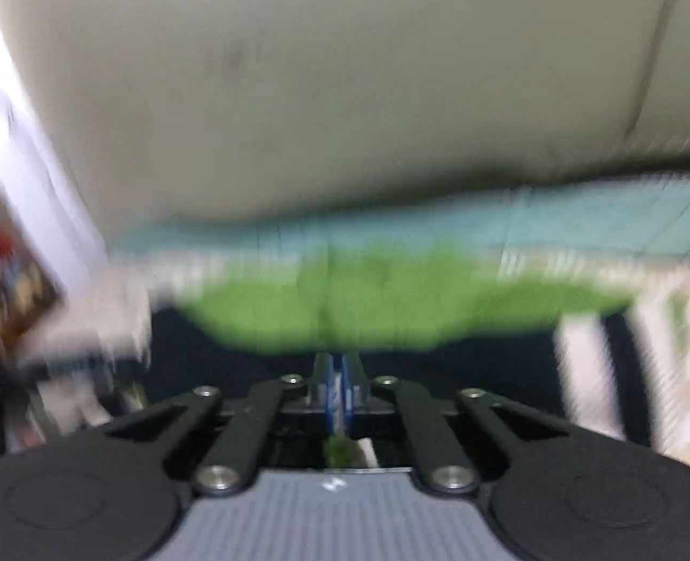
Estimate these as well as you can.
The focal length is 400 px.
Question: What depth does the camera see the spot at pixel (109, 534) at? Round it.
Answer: I'd say 4 centimeters.

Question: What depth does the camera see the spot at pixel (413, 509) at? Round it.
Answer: I'd say 5 centimeters.

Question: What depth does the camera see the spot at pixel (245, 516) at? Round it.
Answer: I'd say 5 centimeters.

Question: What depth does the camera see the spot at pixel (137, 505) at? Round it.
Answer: I'd say 5 centimeters.

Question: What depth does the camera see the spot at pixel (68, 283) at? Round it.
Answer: I'd say 75 centimeters.

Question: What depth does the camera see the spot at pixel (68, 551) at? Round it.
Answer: I'd say 3 centimeters.

